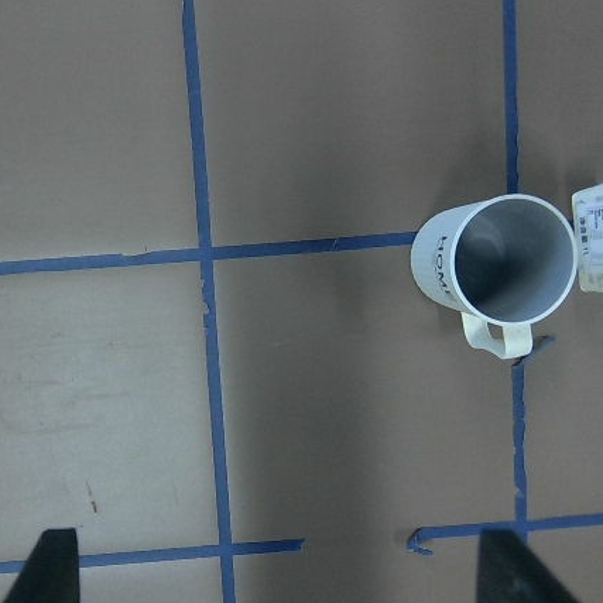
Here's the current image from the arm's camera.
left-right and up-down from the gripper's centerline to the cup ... Right: 0.192 m; up: 0.058 m
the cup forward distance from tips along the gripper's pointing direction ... 0.351 m
